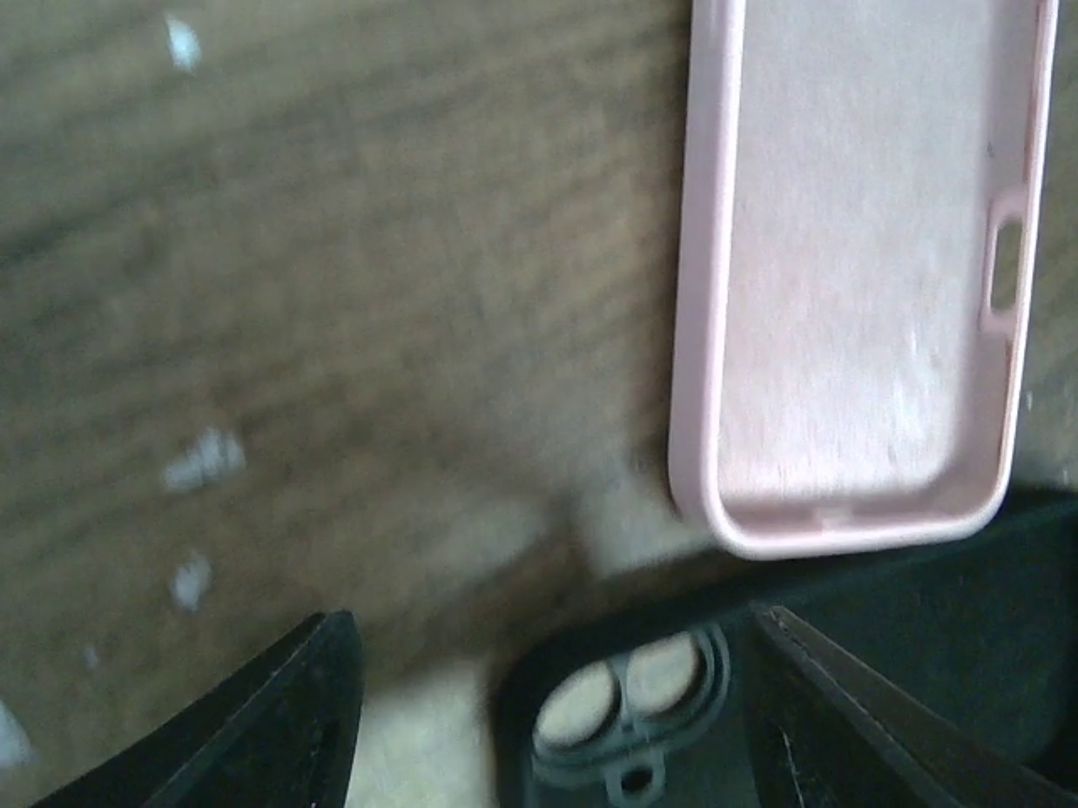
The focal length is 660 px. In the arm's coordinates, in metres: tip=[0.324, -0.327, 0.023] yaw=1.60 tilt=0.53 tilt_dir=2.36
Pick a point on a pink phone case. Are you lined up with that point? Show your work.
Pink phone case: at (866, 138)
Going straight down, the gripper lands at: (516, 616)
Gap right in the picture ≈ 0.069 m
Gap up in the picture ≈ 0.082 m
Picture right, in the arm's axes = (cos(yaw), sin(yaw)) = (cos(1.60), sin(1.60)) = (-0.029, 1.000)
Picture up, in the arm's axes = (-sin(yaw), cos(yaw)) = (-1.000, -0.029)
Move = gap right * picture right + gap up * picture up = 0.069 * (-0.029, 1.000) + 0.082 * (-1.000, -0.029) = (-0.084, 0.067) m
Goal = tip + move = (0.324, -0.327) + (-0.084, 0.067) = (0.240, -0.260) m
Length of the move = sqrt((-0.084)^2 + 0.067^2) = 0.107 m
Lined up (within 0.02 m)? 0.107 >= 0.02, so no
